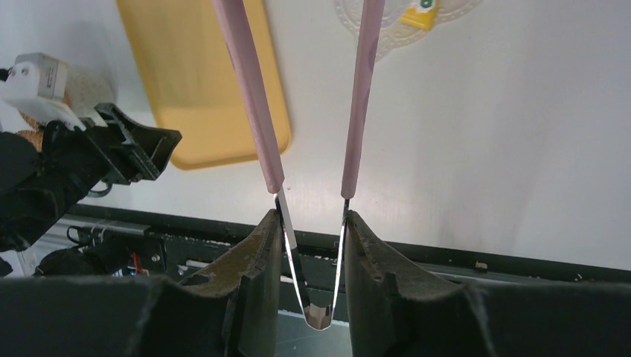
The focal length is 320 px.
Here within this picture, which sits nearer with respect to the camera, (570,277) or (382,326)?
(382,326)

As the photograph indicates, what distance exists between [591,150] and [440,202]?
180mm

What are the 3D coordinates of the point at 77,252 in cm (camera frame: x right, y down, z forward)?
(-40.2, 12.3, 52.8)

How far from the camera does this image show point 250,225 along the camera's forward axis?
21.09 inches

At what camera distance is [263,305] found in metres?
0.095

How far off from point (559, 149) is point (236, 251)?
43.0 cm

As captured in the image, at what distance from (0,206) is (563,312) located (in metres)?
0.381

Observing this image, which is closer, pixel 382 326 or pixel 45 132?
pixel 382 326

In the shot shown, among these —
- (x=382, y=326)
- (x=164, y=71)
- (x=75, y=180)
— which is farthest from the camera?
(x=164, y=71)

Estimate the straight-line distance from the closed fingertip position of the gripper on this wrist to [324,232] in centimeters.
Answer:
35.8

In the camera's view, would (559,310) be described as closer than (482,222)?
Yes

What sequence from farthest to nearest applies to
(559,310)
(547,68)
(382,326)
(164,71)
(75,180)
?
(164,71) > (547,68) > (75,180) > (382,326) > (559,310)

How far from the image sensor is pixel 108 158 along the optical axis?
0.347 metres

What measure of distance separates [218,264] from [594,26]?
0.448 metres

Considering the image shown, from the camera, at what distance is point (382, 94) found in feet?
1.361

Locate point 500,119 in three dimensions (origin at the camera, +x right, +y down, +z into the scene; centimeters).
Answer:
(22.2, -7.2, 38.8)

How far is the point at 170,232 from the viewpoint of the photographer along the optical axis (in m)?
0.585

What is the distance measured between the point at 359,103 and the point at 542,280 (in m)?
0.461

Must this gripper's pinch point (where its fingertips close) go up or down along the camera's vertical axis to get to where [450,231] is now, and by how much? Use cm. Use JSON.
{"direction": "down", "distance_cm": 5.7}

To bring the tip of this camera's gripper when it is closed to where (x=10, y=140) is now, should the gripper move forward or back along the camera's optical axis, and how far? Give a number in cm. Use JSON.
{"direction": "forward", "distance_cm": 10.7}

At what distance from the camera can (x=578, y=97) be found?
0.361m

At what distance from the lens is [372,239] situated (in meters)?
0.106

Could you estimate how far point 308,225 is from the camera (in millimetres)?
505

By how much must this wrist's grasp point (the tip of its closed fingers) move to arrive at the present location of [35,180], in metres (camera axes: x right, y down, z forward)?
(-0.258, -0.015, 0.141)

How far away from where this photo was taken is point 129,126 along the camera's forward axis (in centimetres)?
35.5

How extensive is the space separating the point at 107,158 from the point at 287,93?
233mm

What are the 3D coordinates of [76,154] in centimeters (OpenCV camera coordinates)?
(-25.1, -2.5, 32.9)
